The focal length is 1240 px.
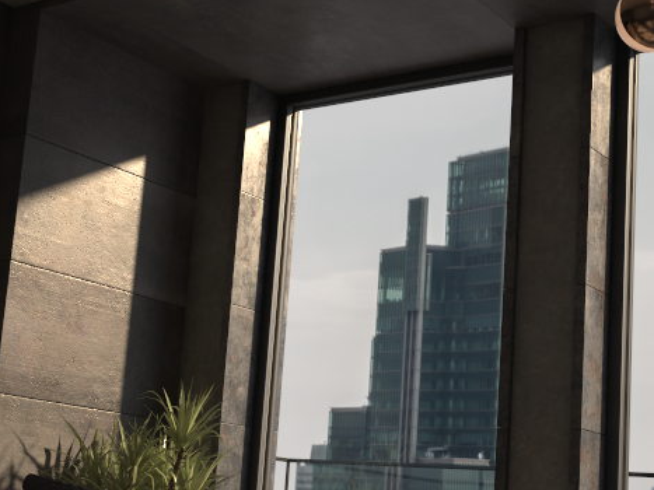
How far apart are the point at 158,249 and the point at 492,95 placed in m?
1.85

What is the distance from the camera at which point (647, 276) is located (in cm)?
534

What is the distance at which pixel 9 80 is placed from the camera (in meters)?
5.82

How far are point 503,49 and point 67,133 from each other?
2105 millimetres

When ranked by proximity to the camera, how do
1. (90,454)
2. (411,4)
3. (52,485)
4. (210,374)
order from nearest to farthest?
(52,485) → (411,4) → (90,454) → (210,374)

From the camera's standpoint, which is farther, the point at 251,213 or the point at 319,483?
the point at 251,213

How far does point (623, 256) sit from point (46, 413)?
2683 millimetres

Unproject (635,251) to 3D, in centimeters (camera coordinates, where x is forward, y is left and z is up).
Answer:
(540, -133, -3)

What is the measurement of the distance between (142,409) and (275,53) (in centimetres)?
189

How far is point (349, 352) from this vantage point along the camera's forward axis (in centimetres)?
614

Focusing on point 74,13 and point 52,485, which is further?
point 74,13

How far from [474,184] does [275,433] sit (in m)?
1.62

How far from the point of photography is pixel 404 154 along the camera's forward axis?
6222 millimetres

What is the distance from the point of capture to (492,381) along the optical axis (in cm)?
565

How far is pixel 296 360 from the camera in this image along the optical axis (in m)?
6.32

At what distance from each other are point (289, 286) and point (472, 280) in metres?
1.08

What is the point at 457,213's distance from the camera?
5966mm

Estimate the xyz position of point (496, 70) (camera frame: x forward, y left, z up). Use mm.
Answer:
(6001, -812, 835)

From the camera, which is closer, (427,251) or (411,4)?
(411,4)

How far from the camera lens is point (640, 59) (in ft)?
18.4

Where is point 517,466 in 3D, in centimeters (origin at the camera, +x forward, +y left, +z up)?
(520, -80, -93)

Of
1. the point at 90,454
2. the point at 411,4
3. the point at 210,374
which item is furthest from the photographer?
the point at 210,374

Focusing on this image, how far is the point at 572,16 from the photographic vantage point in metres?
5.49
